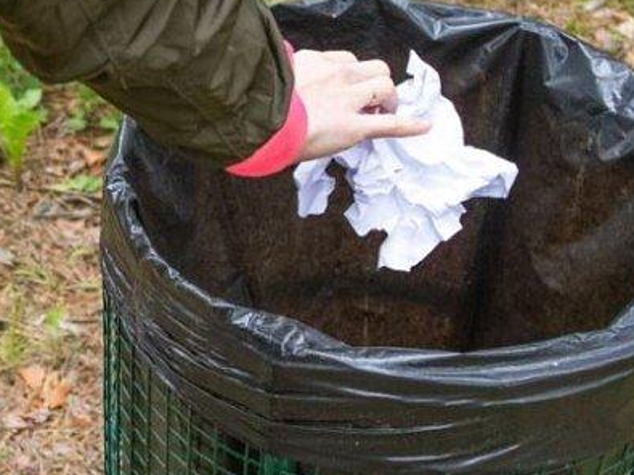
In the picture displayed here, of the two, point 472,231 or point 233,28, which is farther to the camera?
point 472,231

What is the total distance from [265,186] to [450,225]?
381 mm

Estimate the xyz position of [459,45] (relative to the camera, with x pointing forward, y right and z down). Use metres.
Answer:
(2.19, 0.20, -0.27)

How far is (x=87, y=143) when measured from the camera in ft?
10.9

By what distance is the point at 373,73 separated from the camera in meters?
1.60

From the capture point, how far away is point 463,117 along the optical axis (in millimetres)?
2258

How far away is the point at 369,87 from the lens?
157 cm

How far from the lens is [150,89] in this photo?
1.28m

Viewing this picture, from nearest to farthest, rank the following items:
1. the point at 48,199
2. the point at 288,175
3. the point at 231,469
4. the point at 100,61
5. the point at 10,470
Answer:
the point at 100,61, the point at 231,469, the point at 288,175, the point at 10,470, the point at 48,199

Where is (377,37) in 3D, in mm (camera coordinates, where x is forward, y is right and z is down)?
(2198, 85, -280)

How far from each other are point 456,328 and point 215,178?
504mm

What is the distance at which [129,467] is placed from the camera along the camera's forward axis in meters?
1.97

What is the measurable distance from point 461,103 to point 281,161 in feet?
2.70

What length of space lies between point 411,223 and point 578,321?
413 mm

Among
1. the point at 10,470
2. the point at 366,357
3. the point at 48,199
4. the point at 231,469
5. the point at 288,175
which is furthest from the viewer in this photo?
the point at 48,199

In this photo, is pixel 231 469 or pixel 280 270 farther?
pixel 280 270

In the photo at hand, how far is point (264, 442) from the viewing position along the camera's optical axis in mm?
1624

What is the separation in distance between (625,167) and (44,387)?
48.0 inches

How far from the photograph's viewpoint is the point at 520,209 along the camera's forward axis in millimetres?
2301

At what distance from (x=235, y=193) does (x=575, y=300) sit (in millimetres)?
506

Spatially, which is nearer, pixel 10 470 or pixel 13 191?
pixel 10 470

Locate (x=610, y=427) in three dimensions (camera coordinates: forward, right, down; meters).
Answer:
(1.64, 0.30, 0.19)

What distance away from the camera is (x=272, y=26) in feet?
4.54
